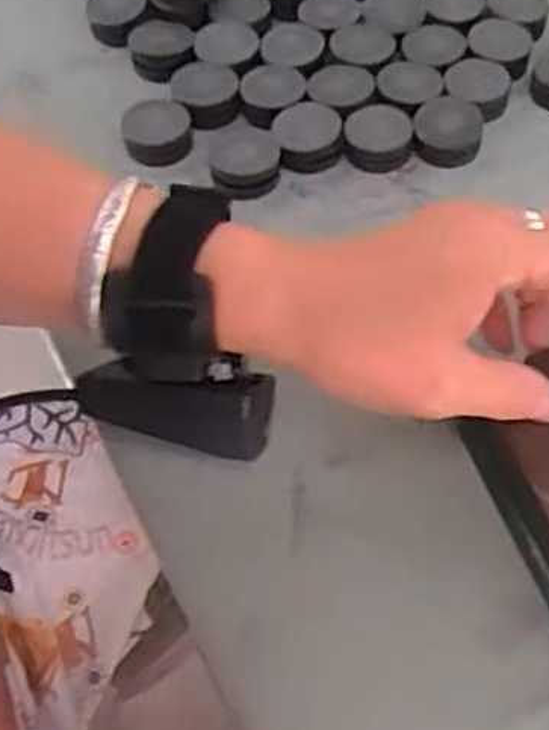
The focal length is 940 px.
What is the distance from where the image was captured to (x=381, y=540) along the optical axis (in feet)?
1.153

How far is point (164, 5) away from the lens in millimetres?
532

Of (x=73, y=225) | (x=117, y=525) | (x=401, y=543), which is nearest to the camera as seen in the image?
(x=73, y=225)

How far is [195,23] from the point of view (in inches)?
20.78

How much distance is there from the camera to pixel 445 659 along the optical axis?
321 millimetres

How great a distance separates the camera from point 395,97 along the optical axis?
1.566 feet

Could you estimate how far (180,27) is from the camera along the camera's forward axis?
52.1cm

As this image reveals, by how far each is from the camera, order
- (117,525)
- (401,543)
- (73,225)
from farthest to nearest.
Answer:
(117,525), (401,543), (73,225)

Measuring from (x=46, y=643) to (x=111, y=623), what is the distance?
35 millimetres

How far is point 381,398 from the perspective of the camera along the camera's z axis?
0.308 m

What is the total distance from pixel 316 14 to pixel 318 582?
32.2 centimetres

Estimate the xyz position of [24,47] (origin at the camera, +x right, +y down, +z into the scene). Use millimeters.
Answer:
(-133, -169, 538)

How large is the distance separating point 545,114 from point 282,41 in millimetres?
142

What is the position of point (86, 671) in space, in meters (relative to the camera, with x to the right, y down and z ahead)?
(-0.091, 0.150, 0.457)

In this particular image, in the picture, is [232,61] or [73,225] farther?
[232,61]

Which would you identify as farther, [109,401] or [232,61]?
[232,61]

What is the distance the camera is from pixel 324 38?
51.0cm

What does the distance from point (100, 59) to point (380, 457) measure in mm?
285

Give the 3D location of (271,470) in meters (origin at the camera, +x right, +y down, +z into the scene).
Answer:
(-0.001, 0.041, 0.365)

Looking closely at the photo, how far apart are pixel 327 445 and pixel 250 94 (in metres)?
0.203

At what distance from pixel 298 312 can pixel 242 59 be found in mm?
238

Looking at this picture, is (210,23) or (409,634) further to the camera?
(210,23)

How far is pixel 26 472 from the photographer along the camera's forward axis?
0.455 metres
